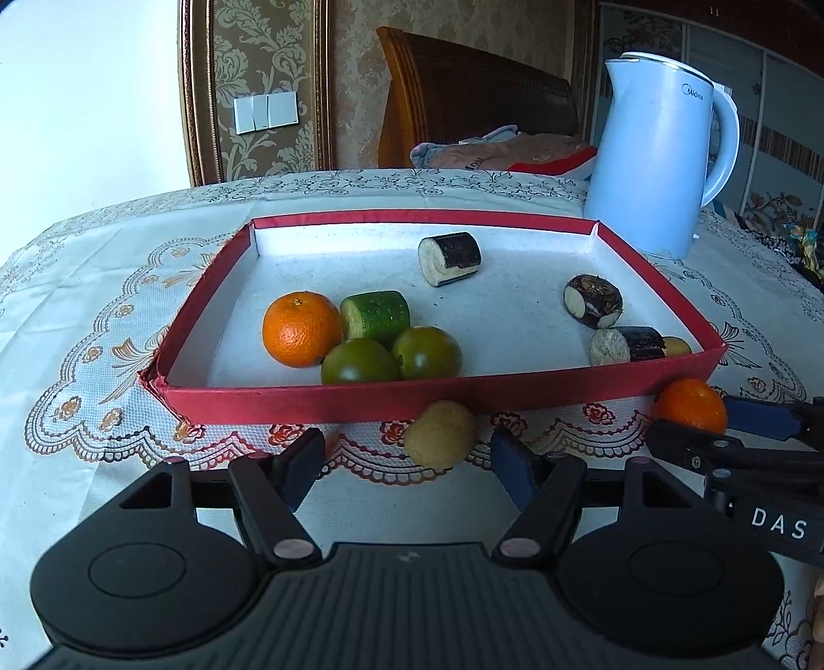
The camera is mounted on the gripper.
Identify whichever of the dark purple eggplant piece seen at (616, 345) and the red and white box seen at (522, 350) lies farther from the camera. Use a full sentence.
Comparing how far the dark purple eggplant piece seen at (616, 345) and the red and white box seen at (522, 350) are from the camera, the farther is the red and white box.

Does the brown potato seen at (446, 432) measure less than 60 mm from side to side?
yes

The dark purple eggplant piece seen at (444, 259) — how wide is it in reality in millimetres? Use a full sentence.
The width of the dark purple eggplant piece seen at (444, 259) is 45 mm.

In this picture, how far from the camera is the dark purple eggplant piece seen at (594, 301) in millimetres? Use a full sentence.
From the lens, the dark purple eggplant piece seen at (594, 301) is about 231 mm away.

